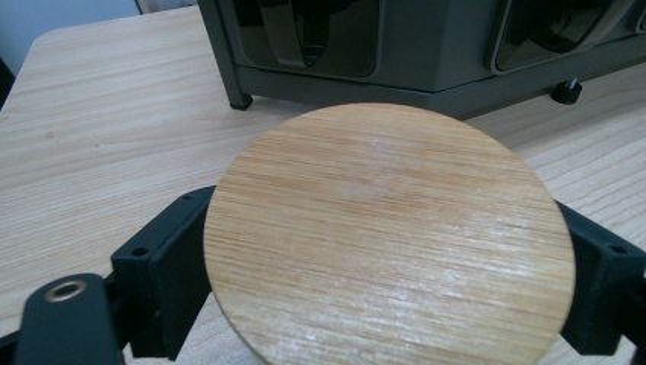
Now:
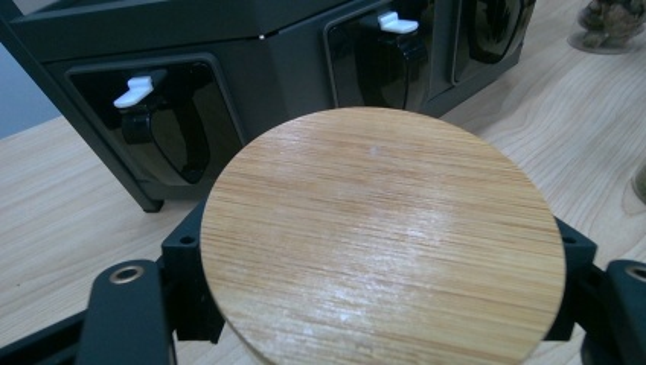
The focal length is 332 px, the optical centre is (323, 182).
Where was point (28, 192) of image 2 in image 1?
[120, 68]
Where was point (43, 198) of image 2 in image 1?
[133, 76]
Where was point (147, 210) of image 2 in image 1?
[233, 106]
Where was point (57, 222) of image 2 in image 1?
[142, 99]
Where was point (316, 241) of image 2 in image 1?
moved
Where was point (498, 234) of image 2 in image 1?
moved
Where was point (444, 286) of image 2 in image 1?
moved
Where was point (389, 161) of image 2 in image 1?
moved
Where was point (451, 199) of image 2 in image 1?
moved
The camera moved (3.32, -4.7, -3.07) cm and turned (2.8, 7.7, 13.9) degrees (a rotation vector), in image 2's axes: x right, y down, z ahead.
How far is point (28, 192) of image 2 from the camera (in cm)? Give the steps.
Same point in image 1: (120, 68)
Lens distortion: small
Corrected for the turn = (120, 68) rotated by (-2.8, -7.7, -13.9) degrees = (34, 137)
Disparity in y = 137 - 192 = -55 px
Pixels from centre = 137 - 182 = -45 px
Depth = (focal length * move down - pixels from centre * move ahead) / disparity = (332 * (-4.7) - (-45) * (-3.07)) / (-55) = (-1560.4 - 138.15) / (-55) = -1698.55 / (-55) = 30.9 cm
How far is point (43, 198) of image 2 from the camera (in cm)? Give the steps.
Same point in image 1: (133, 76)
Lens distortion: small
Corrected for the turn = (133, 76) rotated by (-2.8, -7.7, -13.9) degrees = (51, 142)
Disparity in y = 142 - 198 = -56 px
Pixels from centre = 142 - 182 = -40 px
Depth = (focal length * move down - pixels from centre * move ahead) / disparity = (332 * (-4.7) - (-40) * (-3.07)) / (-56) = (-1560.4 - 122.8) / (-56) = -1683.2 / (-56) = 30.1 cm
